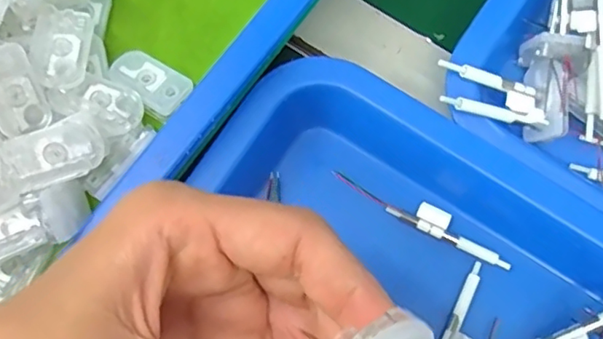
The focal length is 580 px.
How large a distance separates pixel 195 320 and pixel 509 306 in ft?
0.503

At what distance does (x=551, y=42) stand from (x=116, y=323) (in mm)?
207

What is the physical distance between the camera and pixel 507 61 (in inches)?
10.90

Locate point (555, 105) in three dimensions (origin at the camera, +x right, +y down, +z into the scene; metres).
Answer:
(0.112, -0.028, 0.254)

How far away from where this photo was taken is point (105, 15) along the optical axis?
0.273m

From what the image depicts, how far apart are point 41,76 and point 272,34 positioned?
97 millimetres

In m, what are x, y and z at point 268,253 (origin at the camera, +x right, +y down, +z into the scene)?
(-0.008, 0.021, 0.144)

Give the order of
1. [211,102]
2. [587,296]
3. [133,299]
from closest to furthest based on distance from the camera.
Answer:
[133,299] < [211,102] < [587,296]

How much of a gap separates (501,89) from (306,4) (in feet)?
0.307

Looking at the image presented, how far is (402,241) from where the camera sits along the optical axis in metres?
0.264

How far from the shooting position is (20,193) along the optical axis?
0.746ft

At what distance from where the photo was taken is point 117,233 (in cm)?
14.2

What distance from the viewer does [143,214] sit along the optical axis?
142 millimetres

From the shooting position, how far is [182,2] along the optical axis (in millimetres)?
277

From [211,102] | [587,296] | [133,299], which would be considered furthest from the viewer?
[587,296]

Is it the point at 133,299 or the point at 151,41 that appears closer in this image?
the point at 133,299

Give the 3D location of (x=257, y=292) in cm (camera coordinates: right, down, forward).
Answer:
(-1.3, 3.5, 16.4)

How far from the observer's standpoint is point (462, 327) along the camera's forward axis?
253 mm

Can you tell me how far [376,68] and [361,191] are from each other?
2.50 inches

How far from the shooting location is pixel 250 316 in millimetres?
165

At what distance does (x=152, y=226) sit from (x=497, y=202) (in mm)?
182
